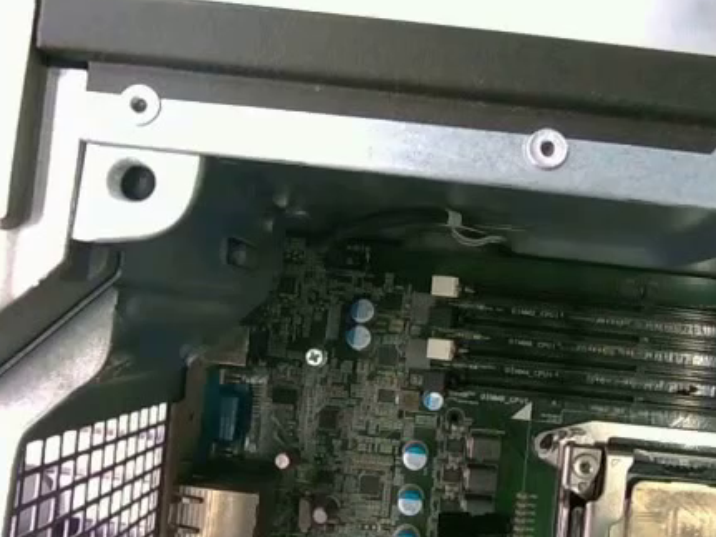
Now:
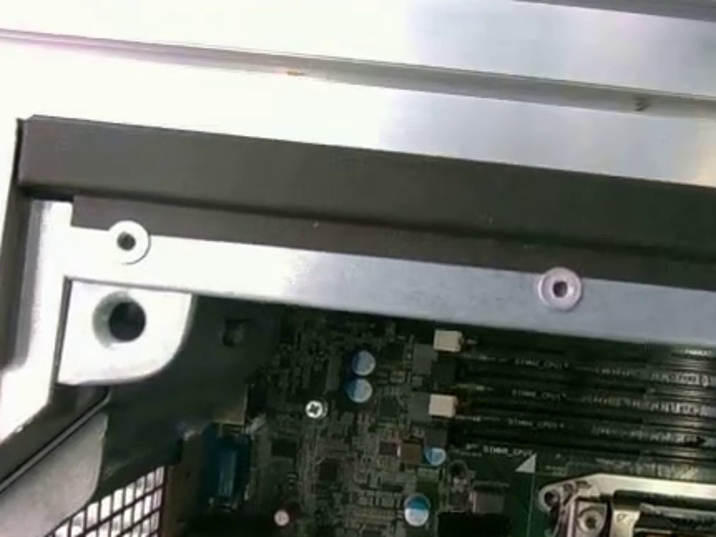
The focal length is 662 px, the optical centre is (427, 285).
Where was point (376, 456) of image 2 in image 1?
[375, 403]
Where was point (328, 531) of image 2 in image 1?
[327, 477]
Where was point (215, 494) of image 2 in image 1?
[217, 438]
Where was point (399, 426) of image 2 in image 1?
[398, 374]
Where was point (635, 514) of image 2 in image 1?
[629, 460]
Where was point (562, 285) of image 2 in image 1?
[549, 145]
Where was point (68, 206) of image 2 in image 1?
[84, 73]
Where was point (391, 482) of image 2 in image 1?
[389, 429]
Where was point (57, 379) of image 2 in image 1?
[72, 236]
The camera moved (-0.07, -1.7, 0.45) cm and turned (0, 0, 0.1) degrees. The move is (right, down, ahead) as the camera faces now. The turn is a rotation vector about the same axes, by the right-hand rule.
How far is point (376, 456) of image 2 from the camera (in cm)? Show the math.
Same point in image 1: (375, 403)
Lens distortion: small
With the camera's turn undone = (375, 403) rotated by (0, 0, -0.1) degrees = (375, 403)
Disparity in y = 403 - 456 = -53 px
Pixels from centre = 403 - 285 = 118 px
Depth = (focal length * move down - pixels from centre * move ahead) / disparity = (662 * (-1.7) - 118 * 0.45) / (-53) = (-1125.4 - 53.1) / (-53) = -1178.5 / (-53) = 22.2 cm
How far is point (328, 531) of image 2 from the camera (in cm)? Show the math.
Same point in image 1: (327, 477)
Lens distortion: small
With the camera's turn undone = (327, 477) rotated by (0, 0, -0.1) degrees = (327, 477)
Disparity in y = 477 - 531 = -54 px
Pixels from centre = 477 - 285 = 192 px
Depth = (focal length * move down - pixels from centre * move ahead) / disparity = (662 * (-1.7) - 192 * 0.45) / (-54) = (-1125.4 - 86.4) / (-54) = -1211.8 / (-54) = 22.4 cm
